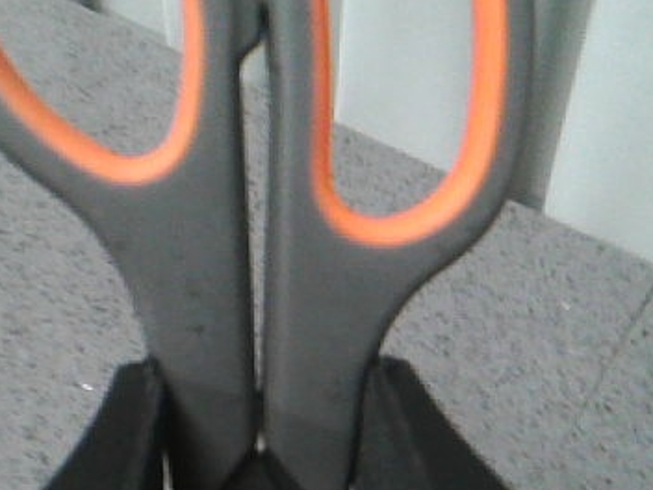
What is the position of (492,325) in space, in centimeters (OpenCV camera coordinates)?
(6.7, 3.2, 37.6)

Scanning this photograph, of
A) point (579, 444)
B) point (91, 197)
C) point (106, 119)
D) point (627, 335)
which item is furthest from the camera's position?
point (106, 119)

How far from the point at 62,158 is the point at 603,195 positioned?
33.6 cm

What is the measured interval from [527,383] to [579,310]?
4.7 cm

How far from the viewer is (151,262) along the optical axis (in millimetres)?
109

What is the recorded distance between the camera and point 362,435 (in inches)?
4.06

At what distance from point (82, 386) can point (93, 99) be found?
7.18 inches

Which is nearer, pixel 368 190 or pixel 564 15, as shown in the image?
pixel 564 15

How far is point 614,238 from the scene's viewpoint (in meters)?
0.415

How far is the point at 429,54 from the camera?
0.415 metres

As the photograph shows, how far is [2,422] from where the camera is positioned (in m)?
0.327

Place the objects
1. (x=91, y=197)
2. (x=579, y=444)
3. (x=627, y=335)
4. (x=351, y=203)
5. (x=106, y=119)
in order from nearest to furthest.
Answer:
(x=91, y=197)
(x=579, y=444)
(x=627, y=335)
(x=351, y=203)
(x=106, y=119)

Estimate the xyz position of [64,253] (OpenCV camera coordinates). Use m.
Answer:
(-0.113, 0.004, 0.388)

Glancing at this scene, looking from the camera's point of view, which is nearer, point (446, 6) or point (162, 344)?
point (162, 344)

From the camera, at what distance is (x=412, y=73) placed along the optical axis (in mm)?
425

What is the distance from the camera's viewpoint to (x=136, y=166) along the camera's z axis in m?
0.108

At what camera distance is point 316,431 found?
114 millimetres

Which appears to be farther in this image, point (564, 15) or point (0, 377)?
point (564, 15)

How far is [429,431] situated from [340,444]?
0.022 meters

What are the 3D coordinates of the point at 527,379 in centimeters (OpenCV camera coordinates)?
(7.7, 5.1, 35.9)

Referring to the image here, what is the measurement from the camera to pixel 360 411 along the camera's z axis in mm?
107

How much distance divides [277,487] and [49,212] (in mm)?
317

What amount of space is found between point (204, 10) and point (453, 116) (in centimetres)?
33.5
